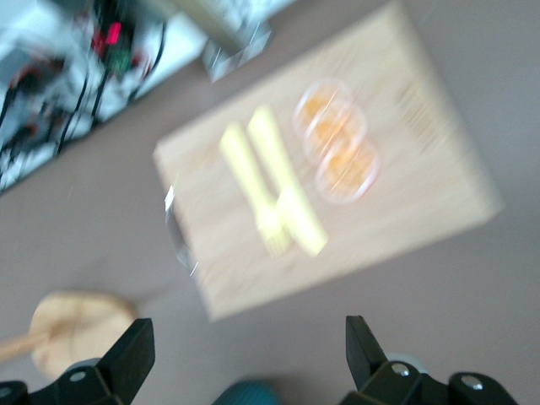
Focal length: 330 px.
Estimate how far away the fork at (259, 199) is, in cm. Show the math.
Real size ~ 17.3 cm
Endpoints: (226, 128), (284, 252)
Size in the image = sqrt((284 - 226)**2 + (252 - 128)**2) = 137 px
Distance from the camera = focal length * real size / size in the image = 330 * 17.3 / 137 = 41.7 cm
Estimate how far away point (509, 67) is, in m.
0.321
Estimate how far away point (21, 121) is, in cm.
50.5
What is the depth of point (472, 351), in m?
0.322
